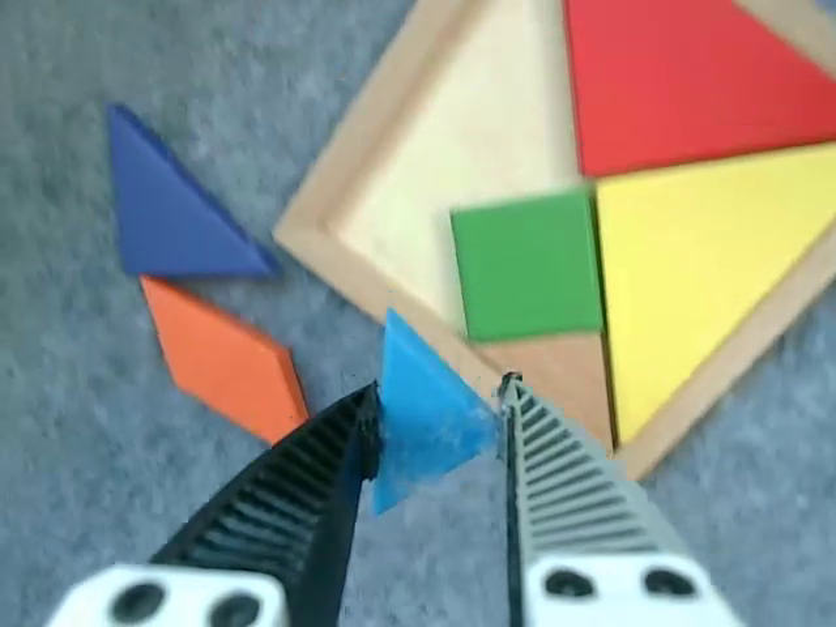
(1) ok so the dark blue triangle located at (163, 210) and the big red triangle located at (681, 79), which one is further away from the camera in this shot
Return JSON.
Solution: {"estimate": "dark blue triangle"}
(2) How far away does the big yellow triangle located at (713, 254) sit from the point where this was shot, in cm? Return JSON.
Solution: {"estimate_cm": 14.5}
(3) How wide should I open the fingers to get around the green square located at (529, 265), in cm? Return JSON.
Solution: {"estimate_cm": 3.6}
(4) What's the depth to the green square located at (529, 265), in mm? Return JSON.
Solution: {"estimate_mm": 153}
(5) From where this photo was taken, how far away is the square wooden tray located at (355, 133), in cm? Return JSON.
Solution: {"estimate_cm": 15.6}
